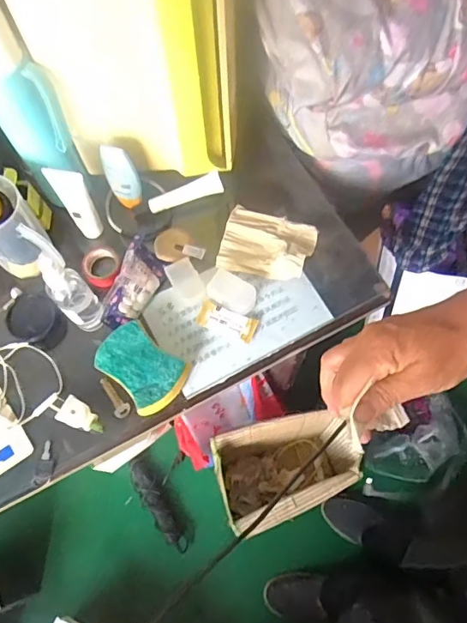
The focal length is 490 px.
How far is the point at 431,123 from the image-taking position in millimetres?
580

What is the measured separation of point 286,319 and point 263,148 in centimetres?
31.1

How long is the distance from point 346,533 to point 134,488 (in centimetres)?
56.5

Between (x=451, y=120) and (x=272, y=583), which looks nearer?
(x=451, y=120)

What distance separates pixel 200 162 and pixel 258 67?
0.487 ft

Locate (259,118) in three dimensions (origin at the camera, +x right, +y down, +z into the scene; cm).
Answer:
(3.9, -28.4, 73.6)

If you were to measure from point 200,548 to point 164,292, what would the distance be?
918 millimetres

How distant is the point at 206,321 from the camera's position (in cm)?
61.4

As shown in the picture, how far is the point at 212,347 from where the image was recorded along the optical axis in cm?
60.7

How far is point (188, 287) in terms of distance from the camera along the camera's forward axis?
2.059 ft

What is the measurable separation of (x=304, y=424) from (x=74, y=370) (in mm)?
621

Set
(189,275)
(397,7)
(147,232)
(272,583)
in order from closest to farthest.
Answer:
(397,7)
(189,275)
(147,232)
(272,583)

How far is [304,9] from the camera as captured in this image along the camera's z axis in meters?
0.43

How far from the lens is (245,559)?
4.315 feet

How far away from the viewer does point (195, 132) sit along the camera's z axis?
0.62 m

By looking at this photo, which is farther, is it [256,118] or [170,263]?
[256,118]

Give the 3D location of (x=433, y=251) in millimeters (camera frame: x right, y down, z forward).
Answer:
(315, -93, 768)

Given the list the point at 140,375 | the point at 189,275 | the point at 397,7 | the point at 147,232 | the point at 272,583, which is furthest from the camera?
the point at 272,583

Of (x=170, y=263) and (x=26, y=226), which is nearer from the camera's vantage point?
(x=26, y=226)

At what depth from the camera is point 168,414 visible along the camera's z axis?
59.2 cm

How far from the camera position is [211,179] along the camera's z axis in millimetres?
666

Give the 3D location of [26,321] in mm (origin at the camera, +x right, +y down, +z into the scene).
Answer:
(-259, 13, 612)

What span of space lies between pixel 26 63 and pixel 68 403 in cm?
36.1
